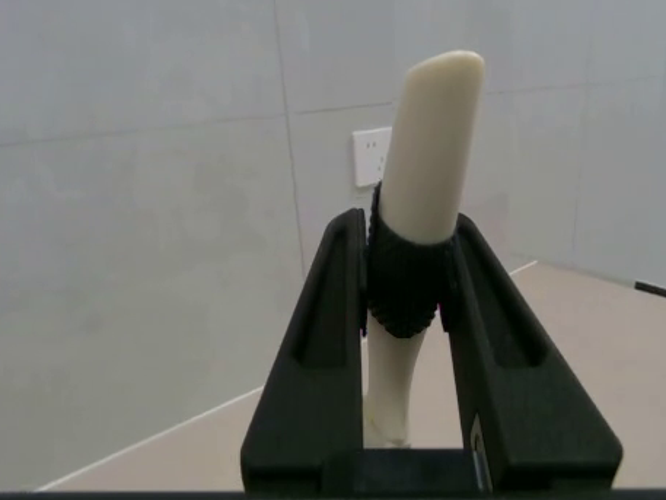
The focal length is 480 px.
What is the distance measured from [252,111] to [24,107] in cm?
19.9

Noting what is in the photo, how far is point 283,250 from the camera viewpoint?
1.893 feet

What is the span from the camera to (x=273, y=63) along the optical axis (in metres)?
0.505

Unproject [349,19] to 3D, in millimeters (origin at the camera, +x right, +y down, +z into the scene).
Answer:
(19, -263, 543)

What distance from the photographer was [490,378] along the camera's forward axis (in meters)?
0.071

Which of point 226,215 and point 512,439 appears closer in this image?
point 512,439

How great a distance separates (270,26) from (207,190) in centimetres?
18.0

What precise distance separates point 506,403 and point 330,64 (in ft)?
1.736

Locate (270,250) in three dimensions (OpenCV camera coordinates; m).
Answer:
(-0.072, 0.000, 0.567)

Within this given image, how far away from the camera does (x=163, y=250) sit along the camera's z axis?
0.497 m

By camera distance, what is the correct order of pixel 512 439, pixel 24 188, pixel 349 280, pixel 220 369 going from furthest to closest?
pixel 220 369 > pixel 24 188 > pixel 349 280 > pixel 512 439

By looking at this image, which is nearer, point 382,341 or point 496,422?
point 496,422

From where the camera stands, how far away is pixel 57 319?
18.16 inches

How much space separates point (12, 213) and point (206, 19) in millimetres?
244

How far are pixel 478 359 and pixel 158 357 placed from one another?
512 mm

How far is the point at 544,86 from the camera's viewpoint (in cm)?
75.8

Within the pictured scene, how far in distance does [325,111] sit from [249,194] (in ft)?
0.432

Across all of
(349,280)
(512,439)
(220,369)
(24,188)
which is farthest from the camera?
(220,369)

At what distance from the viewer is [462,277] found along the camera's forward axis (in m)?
0.090

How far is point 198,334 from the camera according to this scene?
549 mm

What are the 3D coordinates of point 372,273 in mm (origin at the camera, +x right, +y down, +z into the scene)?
(8, 5, 99)

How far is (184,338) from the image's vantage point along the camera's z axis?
1.770ft

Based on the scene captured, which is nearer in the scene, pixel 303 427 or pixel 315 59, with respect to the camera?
pixel 303 427
